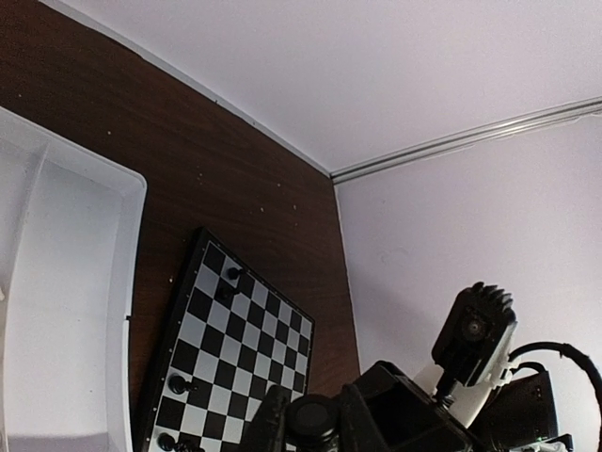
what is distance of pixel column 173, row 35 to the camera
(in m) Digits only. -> 0.353
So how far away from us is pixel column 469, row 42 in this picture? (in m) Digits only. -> 0.428
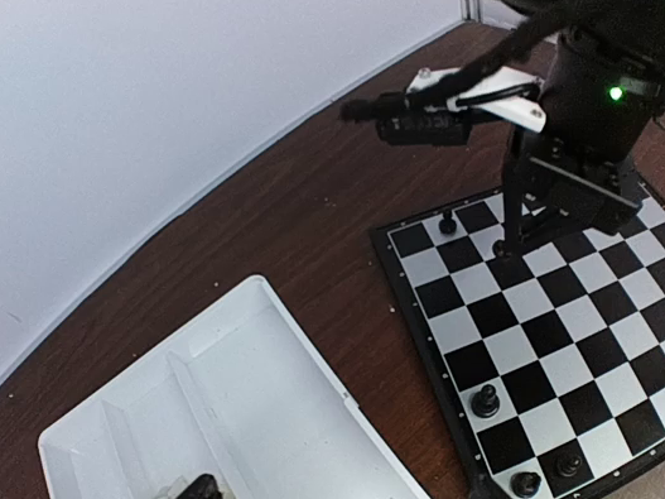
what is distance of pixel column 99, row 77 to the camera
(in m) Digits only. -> 0.388
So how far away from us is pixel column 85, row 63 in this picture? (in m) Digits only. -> 0.370
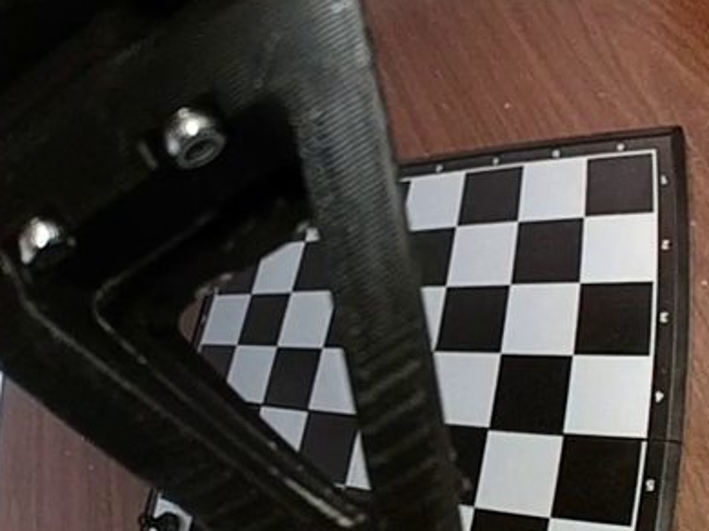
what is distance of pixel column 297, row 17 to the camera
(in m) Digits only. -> 0.058
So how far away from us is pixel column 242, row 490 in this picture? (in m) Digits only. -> 0.065
